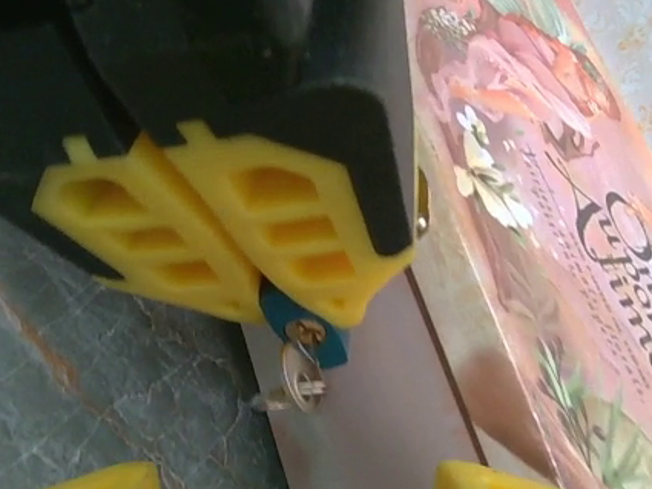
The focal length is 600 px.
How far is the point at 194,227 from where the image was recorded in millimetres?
82

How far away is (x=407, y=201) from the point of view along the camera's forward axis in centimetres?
7.6

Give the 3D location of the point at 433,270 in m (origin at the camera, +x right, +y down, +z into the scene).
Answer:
(0.023, 0.006, 0.132)

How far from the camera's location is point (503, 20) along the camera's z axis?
0.222 meters

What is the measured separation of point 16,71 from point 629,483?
15.1 centimetres

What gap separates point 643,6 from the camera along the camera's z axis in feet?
1.739

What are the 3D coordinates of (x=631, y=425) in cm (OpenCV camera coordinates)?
(7.6, 4.5, 15.1)

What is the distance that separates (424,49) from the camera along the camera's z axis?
0.550ft

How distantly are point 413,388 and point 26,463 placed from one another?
0.323 ft

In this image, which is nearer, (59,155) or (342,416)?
(59,155)

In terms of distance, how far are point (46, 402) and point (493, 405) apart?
113mm

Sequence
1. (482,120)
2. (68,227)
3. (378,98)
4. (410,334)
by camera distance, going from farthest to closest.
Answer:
(482,120) > (410,334) > (68,227) > (378,98)

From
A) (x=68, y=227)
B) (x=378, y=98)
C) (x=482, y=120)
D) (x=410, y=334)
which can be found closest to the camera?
(x=378, y=98)

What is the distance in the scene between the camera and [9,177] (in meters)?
0.069

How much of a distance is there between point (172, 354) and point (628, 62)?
0.518 meters

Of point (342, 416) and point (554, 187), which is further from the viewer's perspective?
point (554, 187)

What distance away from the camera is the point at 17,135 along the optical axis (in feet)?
0.213

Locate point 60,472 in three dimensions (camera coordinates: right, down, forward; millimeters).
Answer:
(-69, 59, 149)

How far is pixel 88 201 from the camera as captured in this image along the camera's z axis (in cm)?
7.8

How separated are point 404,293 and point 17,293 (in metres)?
0.106

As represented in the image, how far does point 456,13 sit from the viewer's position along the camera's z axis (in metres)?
0.198

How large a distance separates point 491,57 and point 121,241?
153 mm

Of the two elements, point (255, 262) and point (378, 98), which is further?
point (255, 262)
